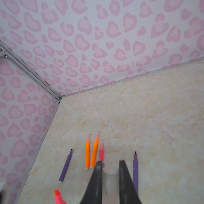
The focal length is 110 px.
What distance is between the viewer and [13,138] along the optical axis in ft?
2.084

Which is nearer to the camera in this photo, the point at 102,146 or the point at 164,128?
the point at 164,128

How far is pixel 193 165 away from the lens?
0.296 meters

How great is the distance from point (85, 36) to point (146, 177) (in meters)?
0.569

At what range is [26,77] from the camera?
0.737 metres

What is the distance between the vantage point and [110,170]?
8.1cm

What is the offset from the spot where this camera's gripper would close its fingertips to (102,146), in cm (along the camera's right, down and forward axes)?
(-0.2, 11.7, 36.9)

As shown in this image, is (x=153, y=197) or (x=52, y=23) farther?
(x=52, y=23)

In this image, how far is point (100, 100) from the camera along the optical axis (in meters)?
0.631

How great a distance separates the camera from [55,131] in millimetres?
668

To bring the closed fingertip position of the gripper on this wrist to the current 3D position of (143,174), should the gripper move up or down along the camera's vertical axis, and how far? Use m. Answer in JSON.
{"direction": "down", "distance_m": 0.160}

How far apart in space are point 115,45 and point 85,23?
14.9 cm

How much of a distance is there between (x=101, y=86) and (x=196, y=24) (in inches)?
19.68

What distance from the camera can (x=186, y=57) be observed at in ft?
1.643

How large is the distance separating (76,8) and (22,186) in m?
0.800

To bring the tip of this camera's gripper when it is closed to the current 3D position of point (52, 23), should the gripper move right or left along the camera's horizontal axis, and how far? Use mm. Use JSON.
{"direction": "left", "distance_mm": 216}

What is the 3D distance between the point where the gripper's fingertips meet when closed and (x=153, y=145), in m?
0.338

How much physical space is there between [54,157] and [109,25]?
2.001 ft

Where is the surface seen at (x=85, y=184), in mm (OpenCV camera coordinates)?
(-58, 280, 416)

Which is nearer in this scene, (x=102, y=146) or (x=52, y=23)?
(x=102, y=146)

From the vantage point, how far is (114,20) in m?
0.455

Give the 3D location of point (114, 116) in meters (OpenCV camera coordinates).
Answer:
(0.060, 0.061, 0.522)

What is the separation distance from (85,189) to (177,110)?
1.385ft

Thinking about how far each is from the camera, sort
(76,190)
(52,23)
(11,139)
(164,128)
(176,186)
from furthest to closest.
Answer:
(11,139)
(52,23)
(76,190)
(164,128)
(176,186)

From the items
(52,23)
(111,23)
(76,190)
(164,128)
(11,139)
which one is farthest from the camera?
(11,139)

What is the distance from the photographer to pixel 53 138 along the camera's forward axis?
2.102 feet

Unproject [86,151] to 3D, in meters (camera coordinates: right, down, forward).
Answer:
(-0.064, 0.193, 0.478)
